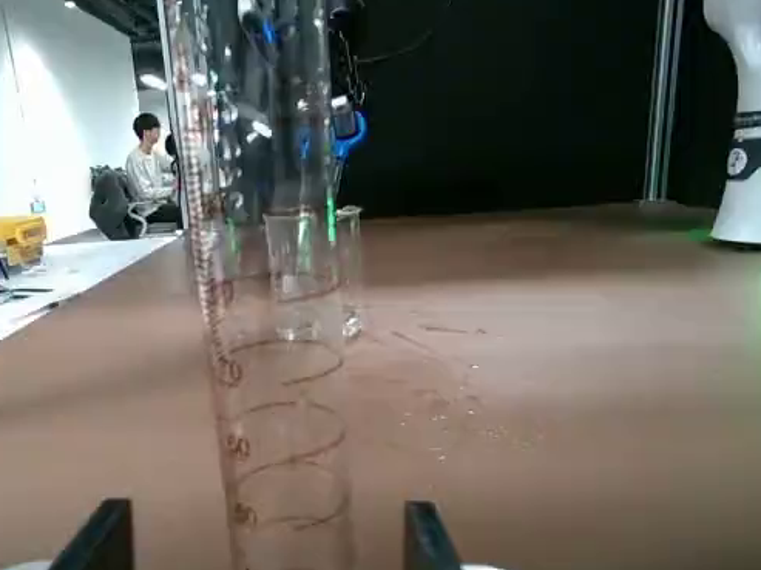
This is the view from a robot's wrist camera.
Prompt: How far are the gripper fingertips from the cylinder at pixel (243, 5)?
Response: 4.7in

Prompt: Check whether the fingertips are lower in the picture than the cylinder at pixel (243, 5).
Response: yes

